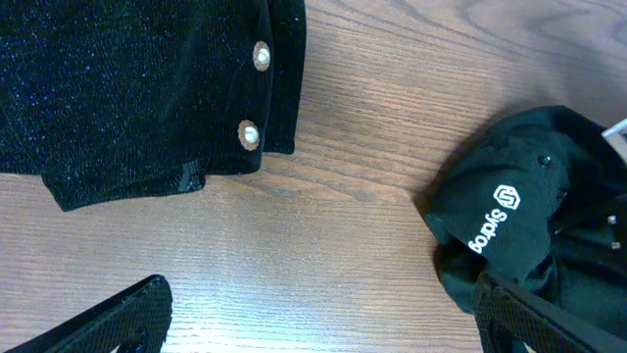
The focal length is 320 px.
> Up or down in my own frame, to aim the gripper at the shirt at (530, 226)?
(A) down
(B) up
A
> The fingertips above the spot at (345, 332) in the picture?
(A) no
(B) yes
B
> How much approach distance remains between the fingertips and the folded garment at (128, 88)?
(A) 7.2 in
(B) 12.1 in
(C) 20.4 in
A
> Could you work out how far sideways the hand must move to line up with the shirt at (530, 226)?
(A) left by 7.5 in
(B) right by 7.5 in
B
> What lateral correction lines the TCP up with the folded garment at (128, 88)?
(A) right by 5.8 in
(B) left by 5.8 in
B
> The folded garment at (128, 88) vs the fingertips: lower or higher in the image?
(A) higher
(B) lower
A
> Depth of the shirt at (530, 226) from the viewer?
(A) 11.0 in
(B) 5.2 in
A
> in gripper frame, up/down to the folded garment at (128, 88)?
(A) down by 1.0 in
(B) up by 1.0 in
B
